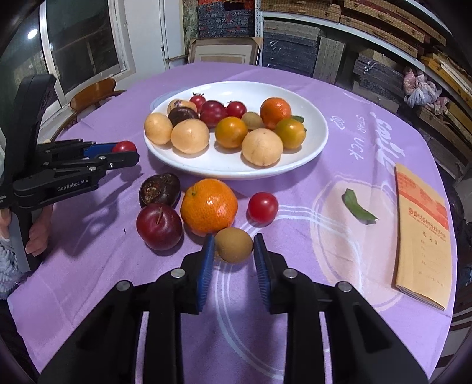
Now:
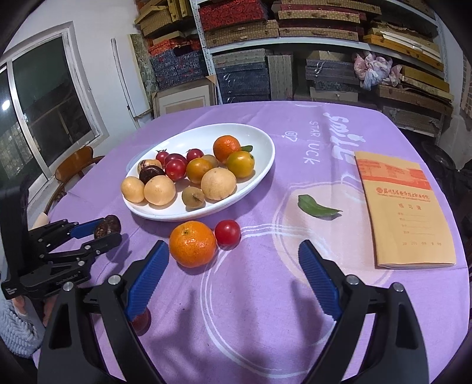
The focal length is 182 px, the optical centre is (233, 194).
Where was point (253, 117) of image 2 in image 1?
[300, 89]
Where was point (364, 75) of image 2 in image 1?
[411, 91]
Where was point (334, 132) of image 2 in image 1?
[379, 135]
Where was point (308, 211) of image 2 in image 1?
[350, 209]
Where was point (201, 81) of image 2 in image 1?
[245, 40]
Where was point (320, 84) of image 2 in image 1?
[365, 82]
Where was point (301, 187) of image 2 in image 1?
[345, 179]
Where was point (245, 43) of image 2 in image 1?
[301, 17]
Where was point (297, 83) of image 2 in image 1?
[341, 72]
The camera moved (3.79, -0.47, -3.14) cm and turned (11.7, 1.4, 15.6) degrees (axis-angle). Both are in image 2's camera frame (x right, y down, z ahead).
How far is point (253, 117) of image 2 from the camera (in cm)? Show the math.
In image 1: (300, 89)
Lens distortion: too large to triangulate
Depth ≈ 47.5 cm
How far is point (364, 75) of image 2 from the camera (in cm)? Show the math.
In image 1: (411, 91)
Lens distortion: too large to triangulate
Depth ≈ 71.6 cm
